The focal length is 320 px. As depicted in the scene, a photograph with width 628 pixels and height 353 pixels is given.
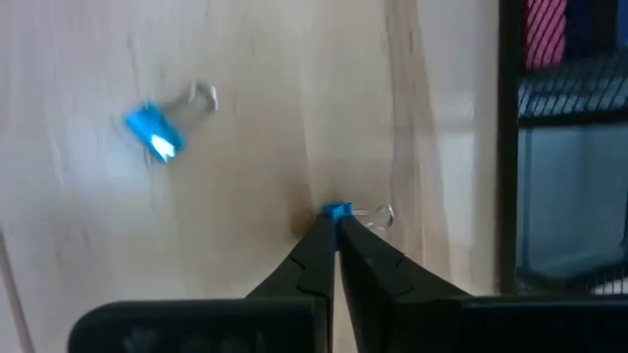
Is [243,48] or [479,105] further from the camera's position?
[479,105]

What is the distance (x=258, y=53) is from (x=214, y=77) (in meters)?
0.015

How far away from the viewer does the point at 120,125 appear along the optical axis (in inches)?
3.46

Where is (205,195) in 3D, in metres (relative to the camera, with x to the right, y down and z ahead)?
(-0.033, 0.006, 0.098)

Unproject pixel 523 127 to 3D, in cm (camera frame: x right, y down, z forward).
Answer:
(8.8, -2.0, 13.3)

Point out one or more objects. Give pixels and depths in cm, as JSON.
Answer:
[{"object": "small blue binder clip", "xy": [338, 210], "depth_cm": 10.7}]

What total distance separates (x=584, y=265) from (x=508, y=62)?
0.111 metres

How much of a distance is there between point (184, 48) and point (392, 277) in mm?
82

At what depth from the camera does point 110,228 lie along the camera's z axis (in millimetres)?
90

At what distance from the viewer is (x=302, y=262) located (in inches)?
2.80

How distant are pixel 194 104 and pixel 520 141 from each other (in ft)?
0.423

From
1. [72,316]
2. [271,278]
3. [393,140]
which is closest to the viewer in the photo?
[271,278]

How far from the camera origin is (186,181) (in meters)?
0.095

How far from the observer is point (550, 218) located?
14.6 centimetres

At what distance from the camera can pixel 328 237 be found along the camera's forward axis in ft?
0.283

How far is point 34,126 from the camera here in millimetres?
82

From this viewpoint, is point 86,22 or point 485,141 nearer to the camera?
point 86,22

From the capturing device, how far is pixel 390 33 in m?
0.111
